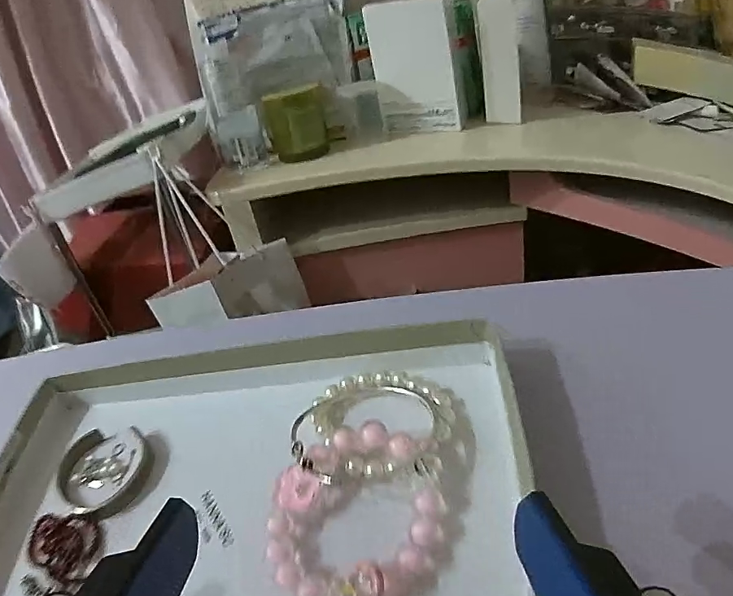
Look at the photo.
What's nearer the camera in this picture, the tray at [237, 428] or the spot at pixel [352, 72]?
The tray at [237, 428].

